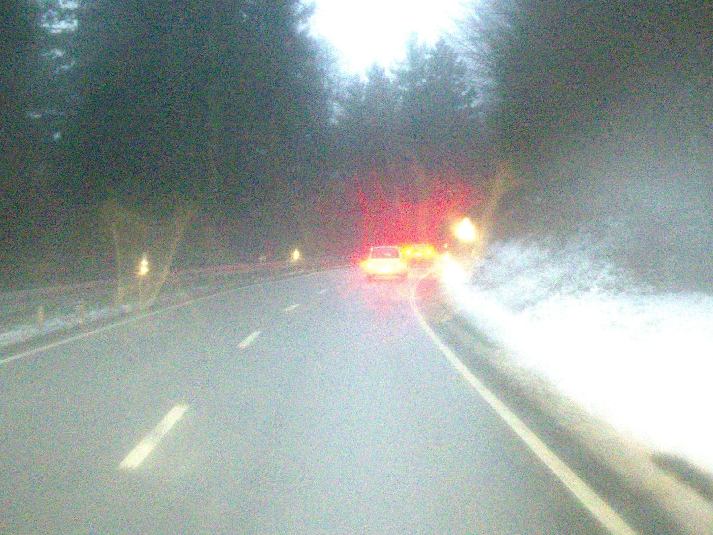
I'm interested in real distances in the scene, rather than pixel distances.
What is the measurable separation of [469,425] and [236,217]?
51.0 metres

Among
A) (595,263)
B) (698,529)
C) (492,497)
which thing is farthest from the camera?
(595,263)

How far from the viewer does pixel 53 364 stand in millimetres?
18936

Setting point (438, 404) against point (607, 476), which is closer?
point (607, 476)

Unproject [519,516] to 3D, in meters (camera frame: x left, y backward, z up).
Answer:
(-0.94, -8.77, -1.42)

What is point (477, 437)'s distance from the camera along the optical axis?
12.4 meters

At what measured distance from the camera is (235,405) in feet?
47.6

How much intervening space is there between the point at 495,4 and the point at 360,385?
2140cm

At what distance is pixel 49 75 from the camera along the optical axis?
39.3 m

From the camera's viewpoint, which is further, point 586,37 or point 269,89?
point 269,89

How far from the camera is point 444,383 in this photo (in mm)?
16927

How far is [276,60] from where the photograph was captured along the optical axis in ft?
197

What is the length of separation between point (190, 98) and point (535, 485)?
5789 cm

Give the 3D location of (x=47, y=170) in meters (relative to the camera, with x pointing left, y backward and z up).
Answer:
(8.77, -43.19, 2.72)

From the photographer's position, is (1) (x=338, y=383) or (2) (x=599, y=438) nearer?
(2) (x=599, y=438)

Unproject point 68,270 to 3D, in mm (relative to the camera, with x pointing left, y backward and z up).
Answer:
(8241, -43593, -99)

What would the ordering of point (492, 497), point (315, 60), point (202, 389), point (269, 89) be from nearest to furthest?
point (492, 497)
point (202, 389)
point (315, 60)
point (269, 89)

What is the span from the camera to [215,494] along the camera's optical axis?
9.39 m

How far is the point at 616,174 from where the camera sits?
38718mm

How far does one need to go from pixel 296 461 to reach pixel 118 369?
7.71 m

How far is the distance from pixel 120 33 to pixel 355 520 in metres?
34.0

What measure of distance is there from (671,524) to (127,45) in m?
33.9

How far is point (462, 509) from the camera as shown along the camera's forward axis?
29.6ft
